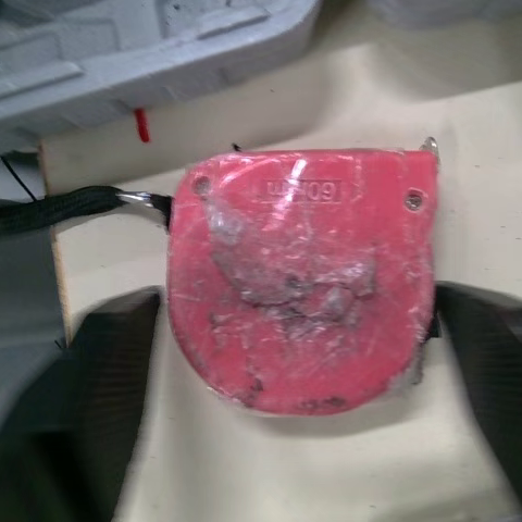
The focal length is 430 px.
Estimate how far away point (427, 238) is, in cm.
8.7
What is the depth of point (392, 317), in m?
0.086
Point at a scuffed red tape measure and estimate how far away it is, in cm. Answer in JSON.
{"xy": [302, 285], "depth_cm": 8.8}
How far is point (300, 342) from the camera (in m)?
0.087
